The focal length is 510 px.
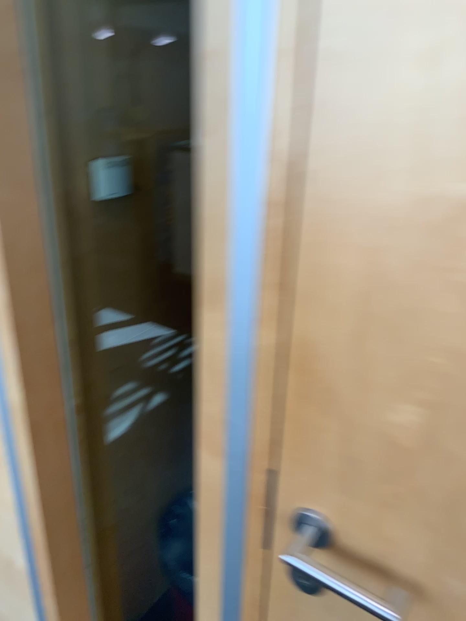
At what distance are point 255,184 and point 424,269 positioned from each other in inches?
7.8

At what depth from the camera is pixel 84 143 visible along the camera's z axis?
3.32 feet

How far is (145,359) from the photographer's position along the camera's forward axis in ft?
3.83

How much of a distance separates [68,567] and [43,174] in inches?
36.0

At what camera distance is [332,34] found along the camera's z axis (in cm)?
46

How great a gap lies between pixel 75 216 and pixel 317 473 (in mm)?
672

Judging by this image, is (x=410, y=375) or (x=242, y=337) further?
(x=242, y=337)

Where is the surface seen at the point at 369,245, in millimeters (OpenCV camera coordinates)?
(133, -57, 499)

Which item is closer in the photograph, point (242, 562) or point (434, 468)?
point (434, 468)

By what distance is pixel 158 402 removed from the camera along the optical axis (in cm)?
146

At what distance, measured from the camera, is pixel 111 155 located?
41.9 inches

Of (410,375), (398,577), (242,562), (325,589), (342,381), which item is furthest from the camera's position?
(242,562)

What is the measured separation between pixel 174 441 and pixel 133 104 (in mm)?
982

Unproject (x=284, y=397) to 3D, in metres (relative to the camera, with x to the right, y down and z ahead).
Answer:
(0.06, 0.11, 0.62)

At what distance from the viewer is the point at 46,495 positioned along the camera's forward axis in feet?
3.68

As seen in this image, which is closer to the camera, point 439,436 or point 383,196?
point 383,196

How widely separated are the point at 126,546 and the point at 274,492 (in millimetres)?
968

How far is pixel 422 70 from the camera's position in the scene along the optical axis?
43cm

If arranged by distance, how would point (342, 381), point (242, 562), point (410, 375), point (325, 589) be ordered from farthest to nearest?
point (242, 562) → point (325, 589) → point (342, 381) → point (410, 375)

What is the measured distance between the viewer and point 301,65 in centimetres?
49

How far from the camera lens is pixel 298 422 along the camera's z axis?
24.4 inches

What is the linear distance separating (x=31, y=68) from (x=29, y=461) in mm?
752

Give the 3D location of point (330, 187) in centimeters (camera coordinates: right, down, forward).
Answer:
(10, -12, 51)
